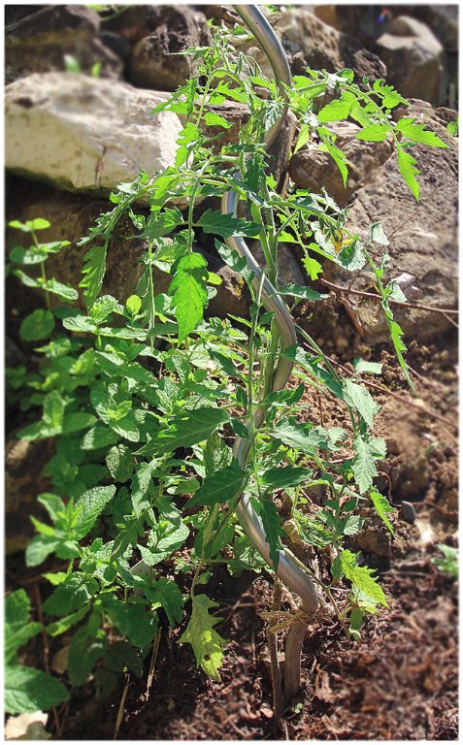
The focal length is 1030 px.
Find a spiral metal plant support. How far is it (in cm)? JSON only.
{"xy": [280, 373], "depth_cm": 116.9}
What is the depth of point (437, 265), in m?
1.553
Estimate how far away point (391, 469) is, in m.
1.415
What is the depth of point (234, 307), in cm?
155.0
